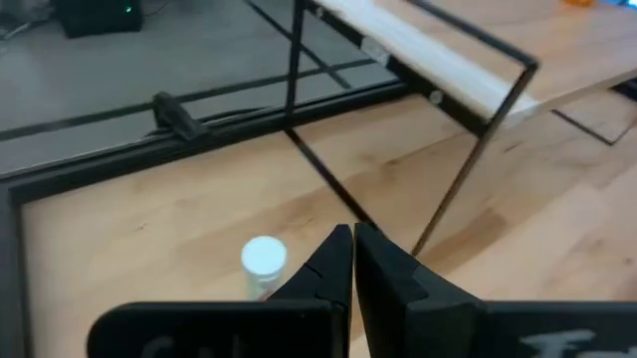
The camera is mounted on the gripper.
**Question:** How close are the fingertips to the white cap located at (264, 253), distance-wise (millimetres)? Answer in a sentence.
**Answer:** From the end effector fingertips to the white cap located at (264, 253) it is 93 mm.

